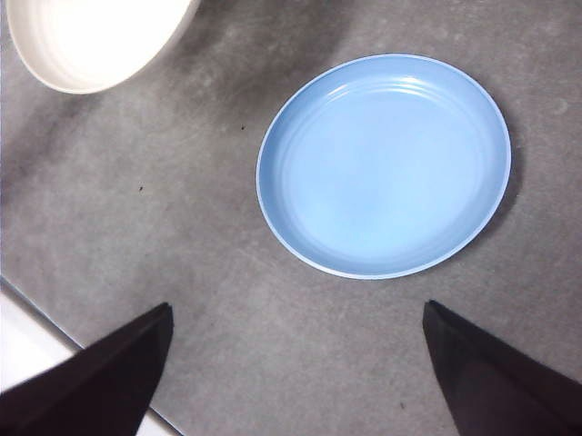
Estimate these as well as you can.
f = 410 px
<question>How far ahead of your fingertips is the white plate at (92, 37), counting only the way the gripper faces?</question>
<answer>282 mm.</answer>
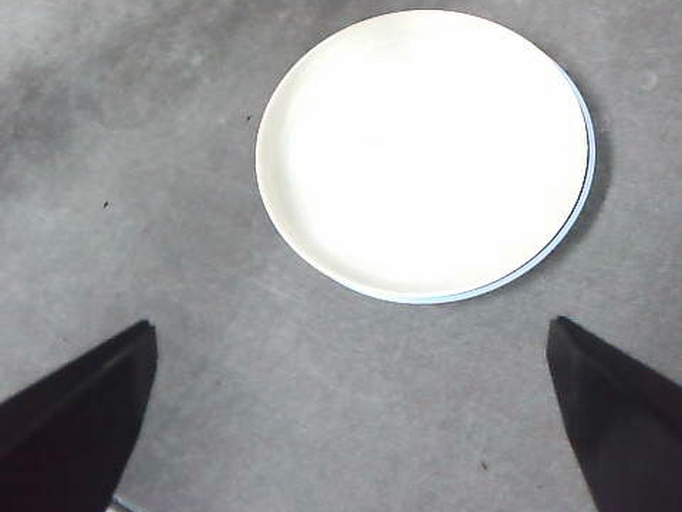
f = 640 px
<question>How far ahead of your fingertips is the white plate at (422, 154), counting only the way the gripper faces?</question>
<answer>298 mm.</answer>
